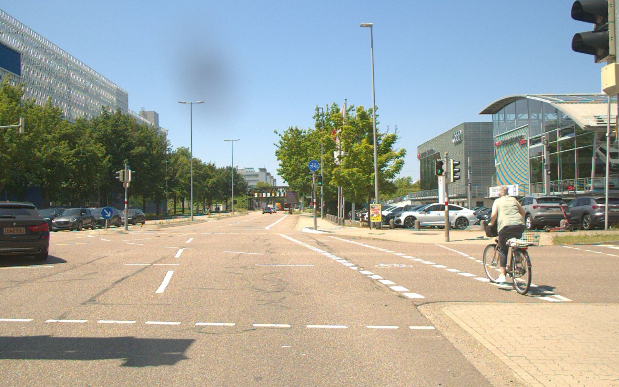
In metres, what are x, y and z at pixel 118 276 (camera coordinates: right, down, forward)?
(-3.78, 1.57, 10.99)

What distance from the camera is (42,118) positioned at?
54136mm

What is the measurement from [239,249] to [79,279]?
23.7 ft

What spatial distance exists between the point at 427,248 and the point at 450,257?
2.84 metres

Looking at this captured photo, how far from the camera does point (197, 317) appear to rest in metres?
7.37

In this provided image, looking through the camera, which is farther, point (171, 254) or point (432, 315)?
point (171, 254)

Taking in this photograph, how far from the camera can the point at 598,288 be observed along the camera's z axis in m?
9.56

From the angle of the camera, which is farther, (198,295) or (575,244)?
(575,244)

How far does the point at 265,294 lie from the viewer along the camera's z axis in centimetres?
889

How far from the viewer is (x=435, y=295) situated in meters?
9.01

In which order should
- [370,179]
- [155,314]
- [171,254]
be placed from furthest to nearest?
[370,179]
[171,254]
[155,314]

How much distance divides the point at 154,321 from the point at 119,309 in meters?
1.04

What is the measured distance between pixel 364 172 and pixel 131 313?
83.2 ft

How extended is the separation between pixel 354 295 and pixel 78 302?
4169 millimetres

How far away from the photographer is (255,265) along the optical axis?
12942 millimetres

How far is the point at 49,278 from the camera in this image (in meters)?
10.8

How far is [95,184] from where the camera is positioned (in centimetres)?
7076

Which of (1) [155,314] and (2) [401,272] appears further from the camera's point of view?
(2) [401,272]

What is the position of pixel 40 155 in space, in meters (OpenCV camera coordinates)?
(-24.35, -3.24, 50.34)

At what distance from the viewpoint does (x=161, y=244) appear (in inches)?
790

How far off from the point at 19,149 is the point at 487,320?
51.7 meters

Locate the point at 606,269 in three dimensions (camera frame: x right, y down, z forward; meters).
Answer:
(6.46, 1.57, 12.11)

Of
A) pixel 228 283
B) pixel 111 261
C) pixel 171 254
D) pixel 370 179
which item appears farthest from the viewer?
pixel 370 179
